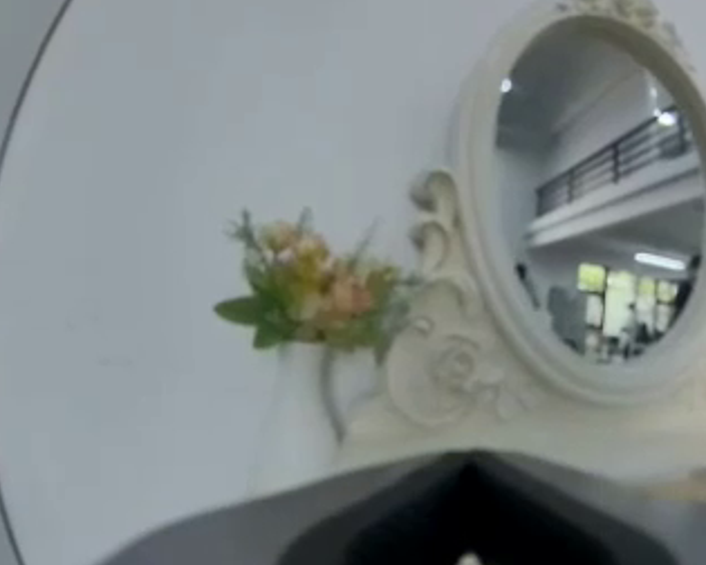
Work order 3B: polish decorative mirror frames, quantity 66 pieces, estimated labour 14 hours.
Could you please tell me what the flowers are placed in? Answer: The flowers are in a white vase.
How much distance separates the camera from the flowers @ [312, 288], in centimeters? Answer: The camera is 31.5 cm from the flowers @ [312, 288].
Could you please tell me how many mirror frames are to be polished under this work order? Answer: The work order calls for 66 pieces to be polished.
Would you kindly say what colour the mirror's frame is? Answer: The mirror's frame is cream or off-white.
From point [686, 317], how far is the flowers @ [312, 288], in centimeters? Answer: Roughly 57.0 cm in a straight line.
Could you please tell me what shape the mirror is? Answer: Oval.
